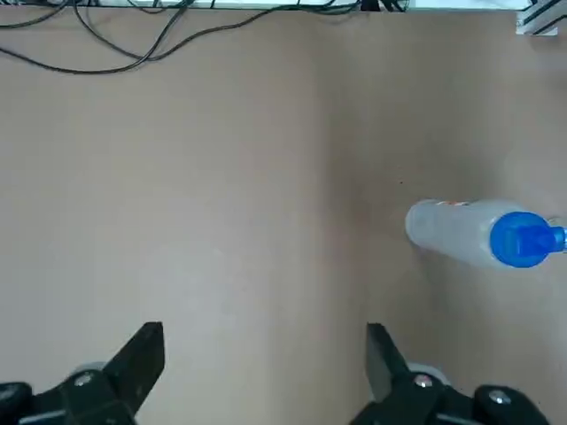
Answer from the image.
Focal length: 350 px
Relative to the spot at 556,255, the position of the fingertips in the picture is lower.
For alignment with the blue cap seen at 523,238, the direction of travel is right.
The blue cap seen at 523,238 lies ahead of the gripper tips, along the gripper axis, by 22.7cm.
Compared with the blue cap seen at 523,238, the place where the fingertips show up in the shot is lower.
